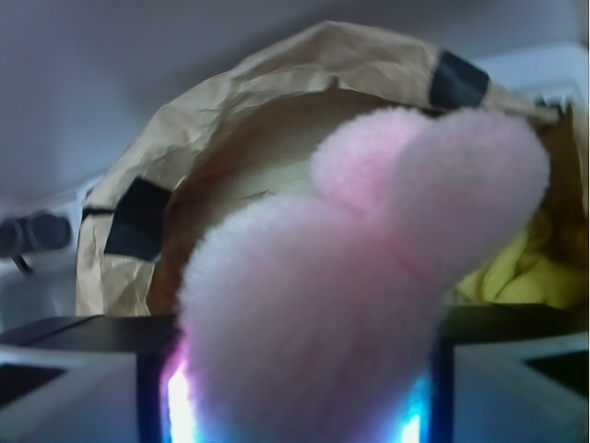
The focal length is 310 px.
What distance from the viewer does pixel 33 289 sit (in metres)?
0.34

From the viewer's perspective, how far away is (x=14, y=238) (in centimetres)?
29.4

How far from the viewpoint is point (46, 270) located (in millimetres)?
331

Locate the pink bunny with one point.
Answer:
[350, 295]
